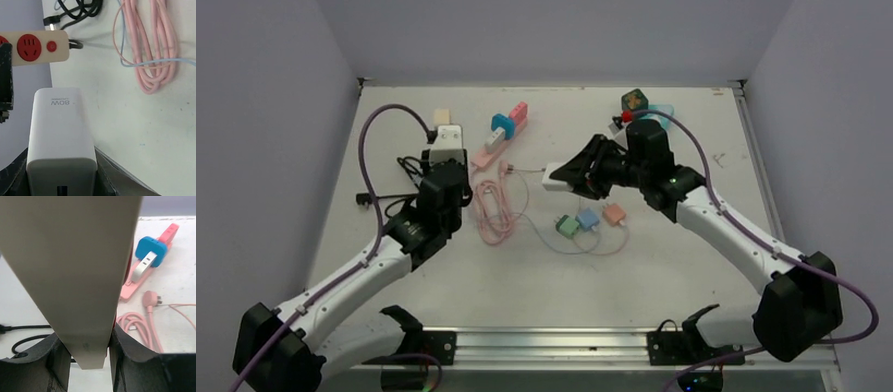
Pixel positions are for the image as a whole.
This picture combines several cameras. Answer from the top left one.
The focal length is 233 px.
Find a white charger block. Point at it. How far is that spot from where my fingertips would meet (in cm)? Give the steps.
Where the fingertips would meet: pixel (62, 150), depth: about 14.9 cm
White charger block: pixel (63, 149), depth: about 10.3 cm
Ahead = object depth - fingertip depth = 10.3 - 14.9 = -4.6 cm
Right of the fingertips: about 0.1 cm
Down from the fingertips: about -0.6 cm
Straight-line distance = sqrt(ahead^2 + right^2 + down^2) = sqrt((-4.6)^2 + 0.1^2 + (-0.6)^2) = 4.6 cm
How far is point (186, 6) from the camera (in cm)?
27.7
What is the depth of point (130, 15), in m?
0.338
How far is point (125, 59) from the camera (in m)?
0.386
